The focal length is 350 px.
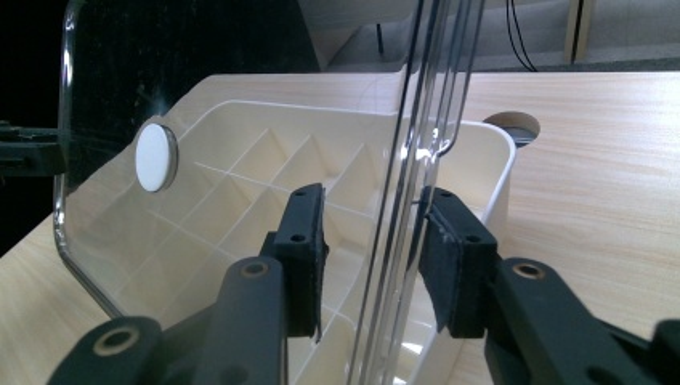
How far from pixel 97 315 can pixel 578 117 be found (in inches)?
18.18

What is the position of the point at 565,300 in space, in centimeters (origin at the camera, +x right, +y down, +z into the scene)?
(4.0, 1.9, 6.1)

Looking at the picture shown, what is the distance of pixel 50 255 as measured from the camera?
42.6cm

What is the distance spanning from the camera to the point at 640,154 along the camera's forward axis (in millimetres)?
244

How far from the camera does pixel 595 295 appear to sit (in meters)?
0.20

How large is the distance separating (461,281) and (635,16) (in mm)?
1791

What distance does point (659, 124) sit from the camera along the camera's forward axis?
0.25 metres

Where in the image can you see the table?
(515, 127)

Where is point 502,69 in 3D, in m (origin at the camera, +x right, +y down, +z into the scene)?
(0.651, -0.487, 1.382)

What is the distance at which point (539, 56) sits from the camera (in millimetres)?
1355

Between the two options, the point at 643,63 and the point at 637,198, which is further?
the point at 643,63

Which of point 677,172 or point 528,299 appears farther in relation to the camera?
point 677,172

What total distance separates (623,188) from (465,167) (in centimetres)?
10.7

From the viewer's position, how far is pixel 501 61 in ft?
4.66

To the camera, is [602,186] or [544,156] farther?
[544,156]

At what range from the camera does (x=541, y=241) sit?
0.752ft

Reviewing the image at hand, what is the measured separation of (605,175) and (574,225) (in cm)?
4.9

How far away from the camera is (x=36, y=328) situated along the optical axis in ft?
1.13
